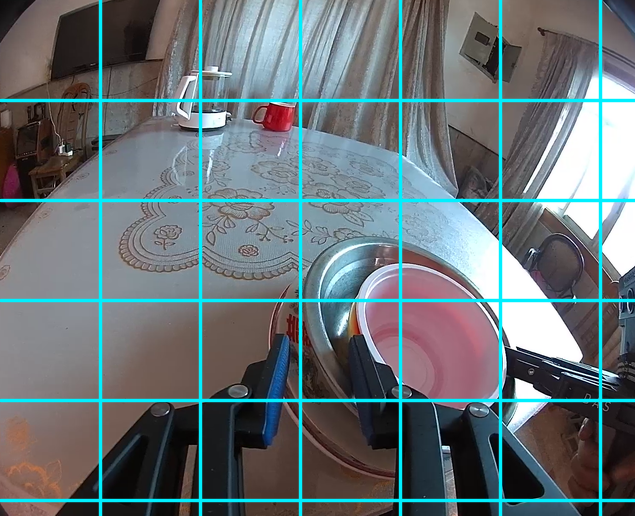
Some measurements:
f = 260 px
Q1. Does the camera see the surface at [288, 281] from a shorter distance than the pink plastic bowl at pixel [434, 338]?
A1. Nope.

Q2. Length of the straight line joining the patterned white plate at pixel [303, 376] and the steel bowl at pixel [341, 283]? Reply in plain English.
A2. It's about 0.071 m.

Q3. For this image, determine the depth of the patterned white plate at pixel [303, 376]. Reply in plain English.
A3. Its depth is about 0.138 m.

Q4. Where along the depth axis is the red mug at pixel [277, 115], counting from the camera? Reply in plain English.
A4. Its depth is about 0.682 m.

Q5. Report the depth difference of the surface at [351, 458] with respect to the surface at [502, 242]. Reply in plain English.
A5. Something like -1.946 m.

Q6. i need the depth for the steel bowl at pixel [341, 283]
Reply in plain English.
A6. It's 0.182 m away.

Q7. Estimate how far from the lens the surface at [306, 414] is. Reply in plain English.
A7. Maybe 0.118 m.

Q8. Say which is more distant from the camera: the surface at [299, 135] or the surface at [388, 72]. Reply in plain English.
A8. The surface at [388, 72] is deeper.

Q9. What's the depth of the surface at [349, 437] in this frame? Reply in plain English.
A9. Its depth is about 0.112 m.

